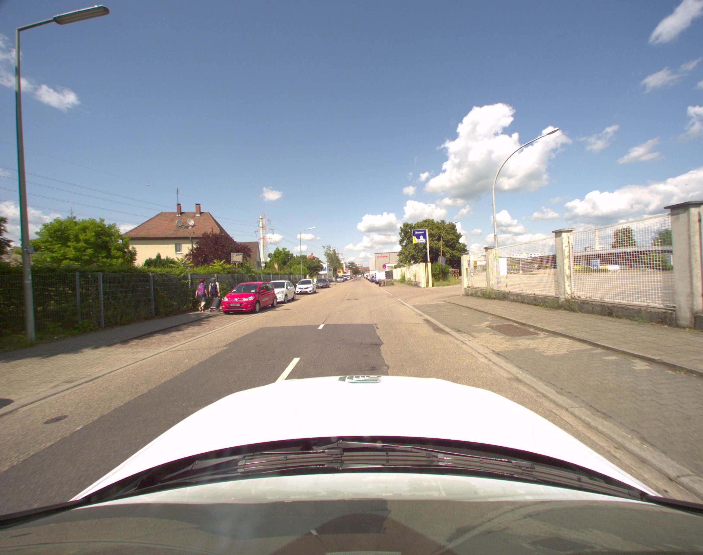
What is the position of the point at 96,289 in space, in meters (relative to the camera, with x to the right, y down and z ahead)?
(-8.88, 0.47, 8.98)

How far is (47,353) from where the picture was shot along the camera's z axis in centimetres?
643

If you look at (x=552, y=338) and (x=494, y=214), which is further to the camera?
(x=494, y=214)

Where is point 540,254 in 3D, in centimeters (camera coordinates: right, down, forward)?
(639, -75, 914)

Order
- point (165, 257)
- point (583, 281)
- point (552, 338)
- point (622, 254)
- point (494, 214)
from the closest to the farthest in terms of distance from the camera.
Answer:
point (552, 338)
point (622, 254)
point (583, 281)
point (494, 214)
point (165, 257)

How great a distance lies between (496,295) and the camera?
12.0m

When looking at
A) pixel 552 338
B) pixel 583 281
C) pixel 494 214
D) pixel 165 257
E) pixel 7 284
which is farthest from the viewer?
pixel 165 257

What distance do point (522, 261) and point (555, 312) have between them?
2816mm

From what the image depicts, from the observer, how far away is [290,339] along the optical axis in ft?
21.9

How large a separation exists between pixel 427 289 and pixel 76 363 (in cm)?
2115

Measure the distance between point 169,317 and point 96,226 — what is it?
2093 cm

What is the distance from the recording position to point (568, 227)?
7849mm

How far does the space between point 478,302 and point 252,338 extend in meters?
9.27

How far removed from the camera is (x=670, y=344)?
4.34 metres

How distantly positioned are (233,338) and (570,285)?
9.97 metres

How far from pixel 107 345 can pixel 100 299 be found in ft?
10.6

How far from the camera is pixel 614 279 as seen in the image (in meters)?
6.50

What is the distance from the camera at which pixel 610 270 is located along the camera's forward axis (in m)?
6.59

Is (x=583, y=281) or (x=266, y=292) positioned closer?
(x=583, y=281)

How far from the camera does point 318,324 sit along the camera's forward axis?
8665mm

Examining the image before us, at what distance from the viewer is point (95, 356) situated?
6133 millimetres

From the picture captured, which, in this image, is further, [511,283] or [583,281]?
[511,283]

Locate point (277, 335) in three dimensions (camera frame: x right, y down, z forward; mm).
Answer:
(-2160, 1617, 7230)
